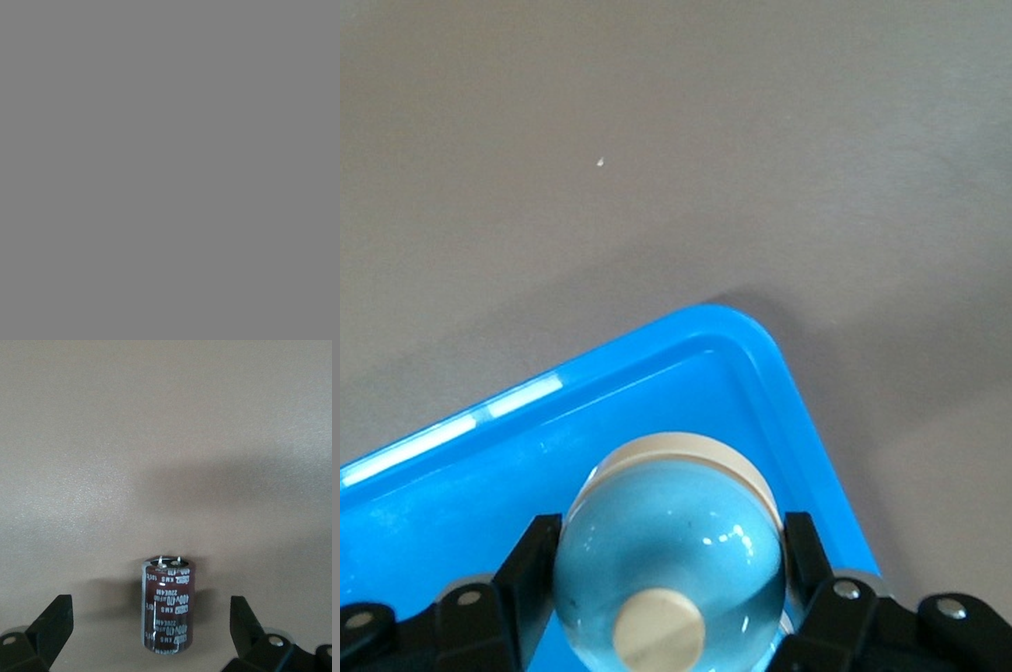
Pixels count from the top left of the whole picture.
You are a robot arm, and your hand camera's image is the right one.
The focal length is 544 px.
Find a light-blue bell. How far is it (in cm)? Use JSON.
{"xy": [670, 561], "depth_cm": 12.0}
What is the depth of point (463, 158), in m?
0.287
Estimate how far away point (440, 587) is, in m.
0.306
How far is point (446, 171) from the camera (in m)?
0.289
